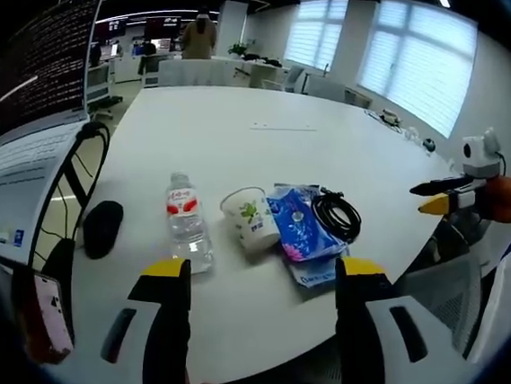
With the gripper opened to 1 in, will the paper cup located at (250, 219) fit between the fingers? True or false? False.
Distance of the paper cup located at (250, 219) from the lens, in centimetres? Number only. 24.4
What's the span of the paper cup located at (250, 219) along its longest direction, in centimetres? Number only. 9.2
